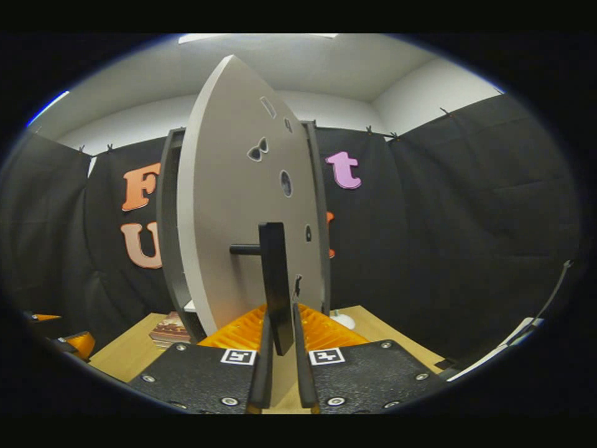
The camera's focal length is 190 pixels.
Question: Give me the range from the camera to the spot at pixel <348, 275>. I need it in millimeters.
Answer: Approximately 1006 mm.

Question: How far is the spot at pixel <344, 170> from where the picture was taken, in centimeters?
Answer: The camera is 102.9 cm from the spot at pixel <344, 170>.

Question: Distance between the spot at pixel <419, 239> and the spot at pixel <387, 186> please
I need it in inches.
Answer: Around 17.2 in, point to point.

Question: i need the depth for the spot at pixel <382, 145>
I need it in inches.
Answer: 43.4 in.

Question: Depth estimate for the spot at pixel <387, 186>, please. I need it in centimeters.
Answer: 107.8 cm.

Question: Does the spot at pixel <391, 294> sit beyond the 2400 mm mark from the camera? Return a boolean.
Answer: False

